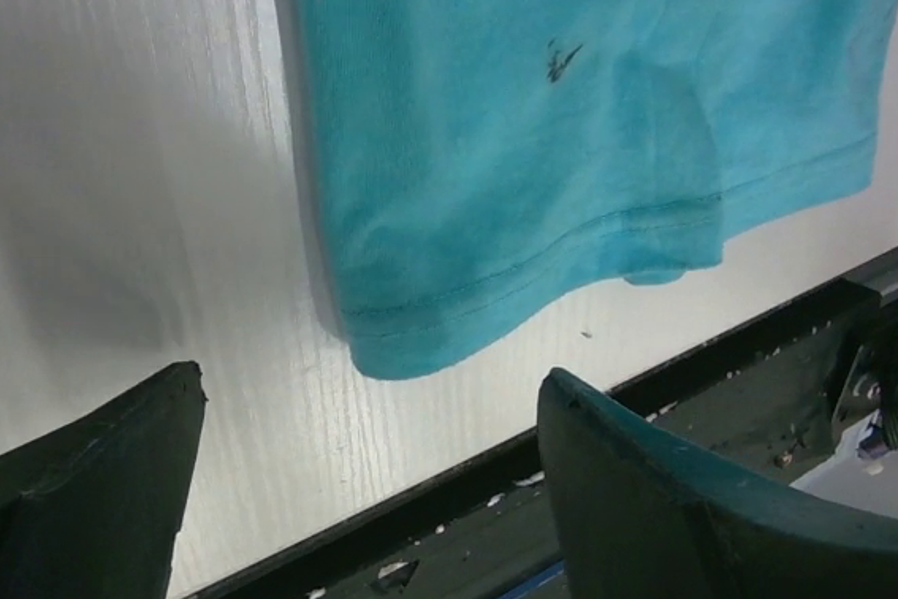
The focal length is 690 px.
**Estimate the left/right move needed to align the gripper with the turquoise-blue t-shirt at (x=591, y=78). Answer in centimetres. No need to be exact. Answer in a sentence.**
For the fingers to line up with the turquoise-blue t-shirt at (x=591, y=78), the hand should shift 6 centimetres right.

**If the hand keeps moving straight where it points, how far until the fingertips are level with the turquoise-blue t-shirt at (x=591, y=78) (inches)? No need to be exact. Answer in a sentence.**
Depth-wise, along the approach, the turquoise-blue t-shirt at (x=591, y=78) lies in front of the fingers by 3 inches.

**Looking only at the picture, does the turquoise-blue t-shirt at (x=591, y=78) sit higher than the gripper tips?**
Yes.

